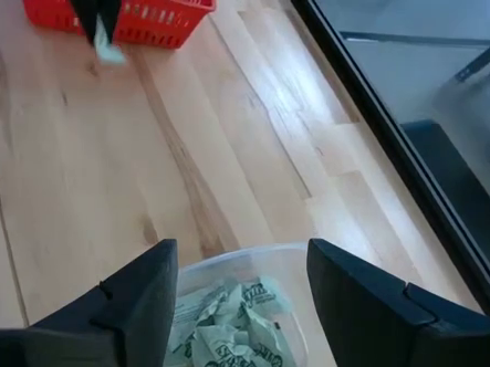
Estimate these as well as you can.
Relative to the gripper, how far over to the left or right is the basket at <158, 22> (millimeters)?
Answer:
Left: 58 millimeters
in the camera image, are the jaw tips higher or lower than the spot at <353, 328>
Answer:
Higher
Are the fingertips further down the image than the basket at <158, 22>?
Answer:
Yes
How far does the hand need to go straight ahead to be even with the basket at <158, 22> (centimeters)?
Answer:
22.4 centimeters
